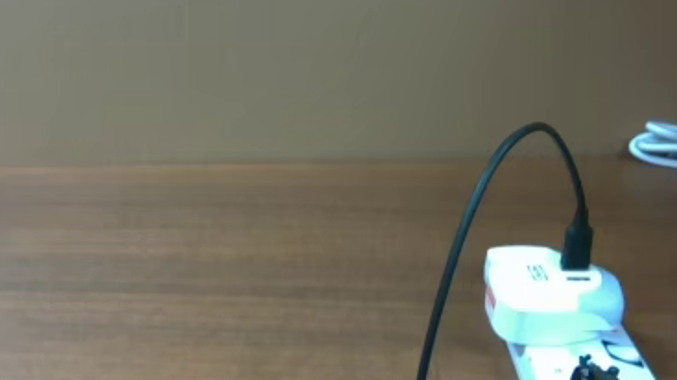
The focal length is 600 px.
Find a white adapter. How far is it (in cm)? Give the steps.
Location: (552, 305)
Opposite edges: (486, 295), (622, 295)
Apparent size = 622 - 486 = 136 px
Actual size ≈ 7.0 cm
Depth = focal length · actual size / apparent size = 600 · 7.0 / 136 = 30.9 cm
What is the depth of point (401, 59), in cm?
59.3
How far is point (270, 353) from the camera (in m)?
0.373
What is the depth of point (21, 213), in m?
0.564
